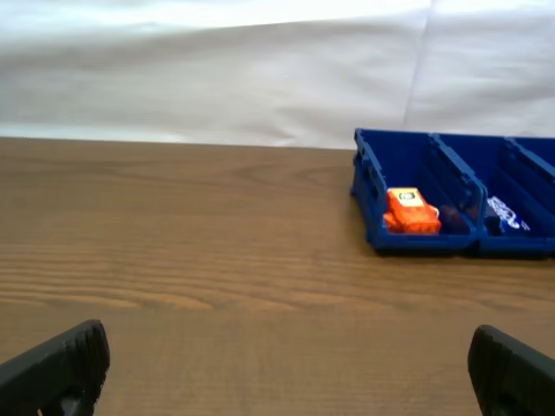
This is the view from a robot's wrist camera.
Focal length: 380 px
Would the gripper still be short of the blue packet after advancing 10 cm in the direction it points? Answer yes or no.
Answer:
yes
How far must I translate sideways so my jaws align with the blue packet?
Answer:
right: 21.8 cm
